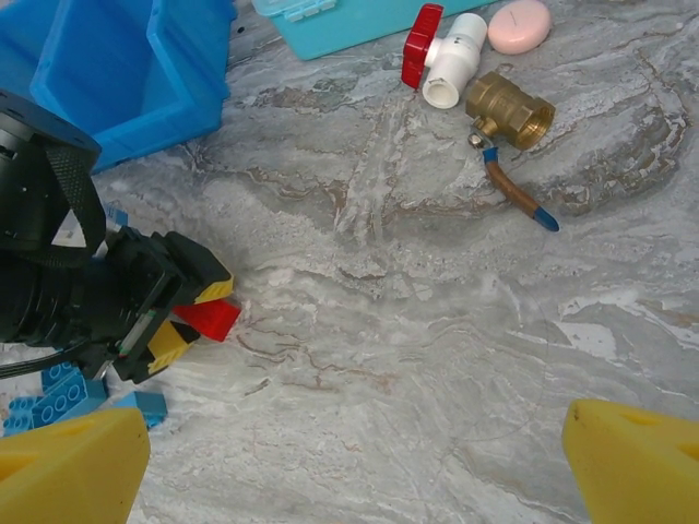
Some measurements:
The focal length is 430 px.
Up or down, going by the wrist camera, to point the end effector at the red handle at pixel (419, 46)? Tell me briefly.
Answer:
Needs to go up.
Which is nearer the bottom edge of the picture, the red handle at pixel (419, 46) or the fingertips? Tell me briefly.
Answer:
The fingertips are nearer the bottom of the picture than the red handle at pixel (419, 46).
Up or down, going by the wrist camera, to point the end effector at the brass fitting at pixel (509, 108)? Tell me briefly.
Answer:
Needs to go up.
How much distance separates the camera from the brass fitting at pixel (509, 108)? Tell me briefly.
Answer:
Looks like 12.0 inches.
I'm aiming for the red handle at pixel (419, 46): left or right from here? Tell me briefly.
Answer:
Should be right.
